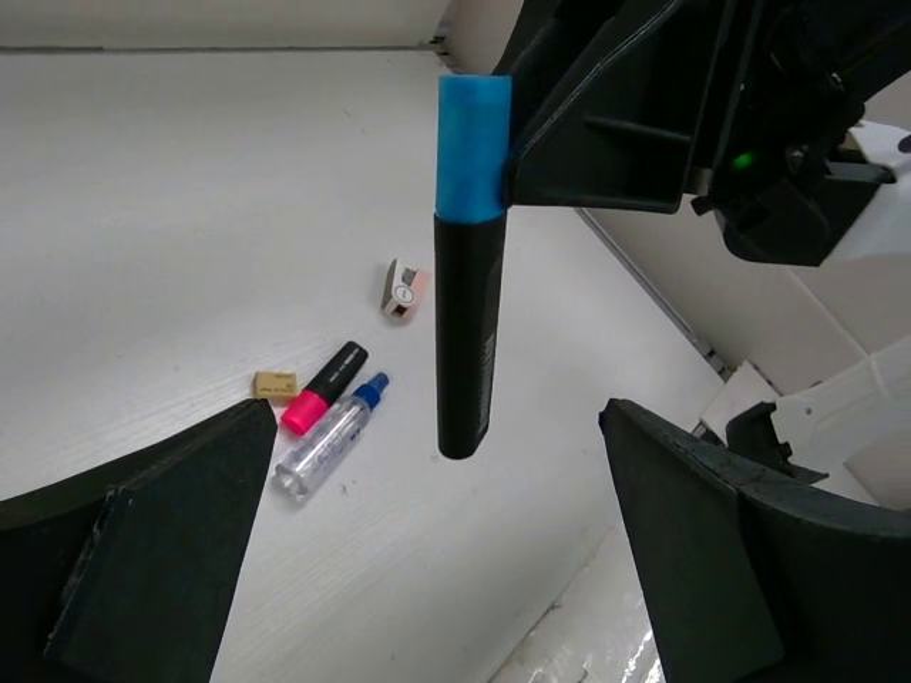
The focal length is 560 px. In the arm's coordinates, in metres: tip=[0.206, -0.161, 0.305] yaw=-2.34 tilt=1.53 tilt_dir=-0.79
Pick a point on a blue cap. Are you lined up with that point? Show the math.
Blue cap: at (473, 141)
Where the gripper would land if lowered vertically: (247, 616)
Error right in the picture ≈ -0.016 m, after correcting for the viewing angle (in raw pixels, the point is right of the landing spot)
Error up in the picture ≈ 0.039 m
Picture right, in the arm's axes = (cos(yaw), sin(yaw)) = (cos(-2.34), sin(-2.34)) = (-0.696, -0.718)
Picture up, in the arm's axes = (-sin(yaw), cos(yaw)) = (0.718, -0.696)
Move = error right × picture right + error up × picture up = -0.016 × (-0.696, -0.718) + 0.039 × (0.718, -0.696) = (0.039, -0.016) m
Goal = tip + move = (0.206, -0.161) + (0.039, -0.016) = (0.245, -0.177) m
Distance to move = √(0.039² + (-0.016)²) = 0.042 m
Lined up (within 0.02 m)? 0.042 ≥ 0.02, so no
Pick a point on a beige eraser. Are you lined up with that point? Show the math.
Beige eraser: at (271, 384)
Where the gripper would land if lowered vertically: (247, 616)
Error right in the picture ≈ -0.020 m, after correcting for the viewing angle (in raw pixels, the point is right of the landing spot)
Error up in the picture ≈ 0.169 m
Picture right, in the arm's axes = (cos(yaw), sin(yaw)) = (cos(-2.34), sin(-2.34)) = (-0.696, -0.718)
Picture up, in the arm's axes = (-sin(yaw), cos(yaw)) = (0.718, -0.696)
Move = error right × picture right + error up × picture up = -0.020 × (-0.696, -0.718) + 0.169 × (0.718, -0.696) = (0.135, -0.103) m
Goal = tip + move = (0.206, -0.161) + (0.135, -0.103) = (0.341, -0.264) m
Distance to move = √(0.135² + (-0.103)²) = 0.170 m
Lined up (within 0.02 m)? 0.170 ≥ 0.02, so no
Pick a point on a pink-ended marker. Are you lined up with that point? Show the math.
Pink-ended marker: at (323, 390)
Where the gripper would land if lowered vertically: (247, 616)
Error right in the picture ≈ 0.021 m
Error up in the picture ≈ 0.171 m
Picture right, in the arm's axes = (cos(yaw), sin(yaw)) = (cos(-2.34), sin(-2.34)) = (-0.696, -0.718)
Picture up, in the arm's axes = (-sin(yaw), cos(yaw)) = (0.718, -0.696)
Move = error right × picture right + error up × picture up = 0.021 × (-0.696, -0.718) + 0.171 × (0.718, -0.696) = (0.108, -0.134) m
Goal = tip + move = (0.206, -0.161) + (0.108, -0.134) = (0.314, -0.295) m
Distance to move = √(0.108² + (-0.134)²) = 0.172 m
Lined up (within 0.02 m)? 0.172 ≥ 0.02, so no
